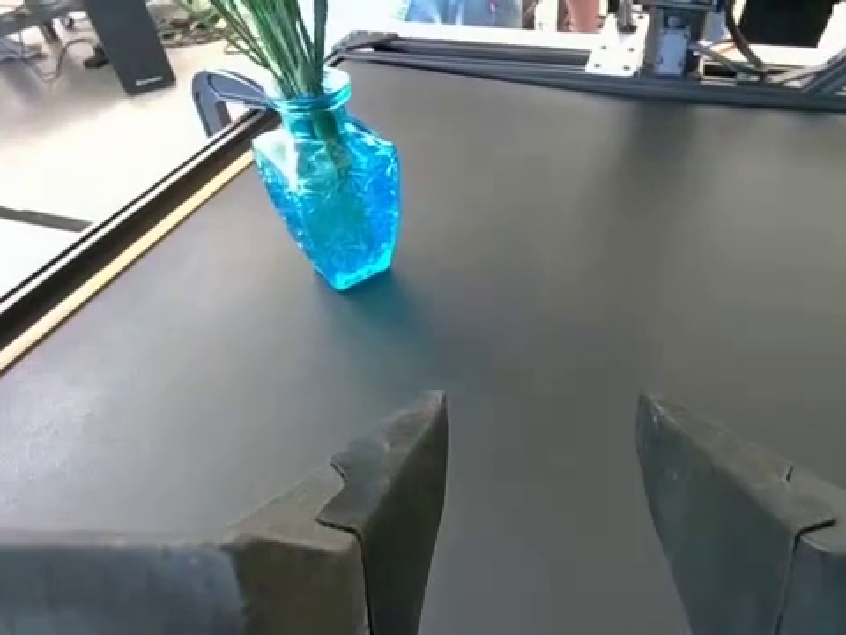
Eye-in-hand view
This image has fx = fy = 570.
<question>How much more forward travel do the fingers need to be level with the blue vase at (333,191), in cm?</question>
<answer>24.3 cm.</answer>
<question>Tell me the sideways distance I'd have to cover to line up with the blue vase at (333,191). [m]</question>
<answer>0.107 m to the left.</answer>
